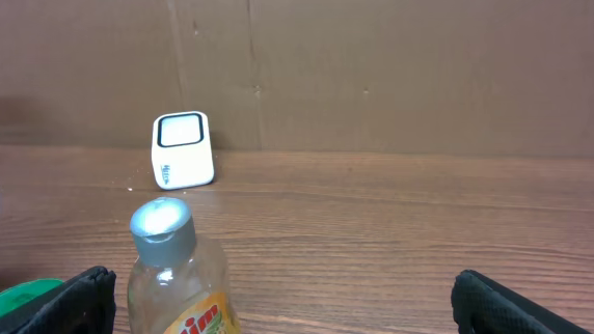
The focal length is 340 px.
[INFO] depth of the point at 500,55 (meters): 0.519
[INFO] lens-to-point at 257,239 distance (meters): 0.408
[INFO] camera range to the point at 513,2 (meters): 0.485
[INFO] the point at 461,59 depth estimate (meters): 0.530
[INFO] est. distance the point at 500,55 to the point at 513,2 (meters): 0.074
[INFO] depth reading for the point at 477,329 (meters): 0.084
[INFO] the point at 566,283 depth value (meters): 0.329
